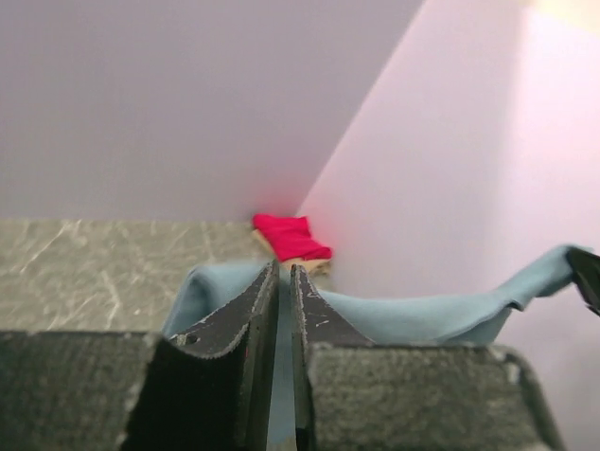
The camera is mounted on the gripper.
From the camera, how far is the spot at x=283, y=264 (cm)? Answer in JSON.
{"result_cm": 109.4}
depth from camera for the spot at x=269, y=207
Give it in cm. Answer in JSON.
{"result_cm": 123.1}
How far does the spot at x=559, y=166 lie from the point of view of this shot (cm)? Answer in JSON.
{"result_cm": 77.1}
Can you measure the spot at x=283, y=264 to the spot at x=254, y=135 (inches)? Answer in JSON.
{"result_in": 14.8}
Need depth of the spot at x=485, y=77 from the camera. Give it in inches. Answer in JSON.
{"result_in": 34.6}
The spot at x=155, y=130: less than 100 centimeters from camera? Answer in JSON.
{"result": true}
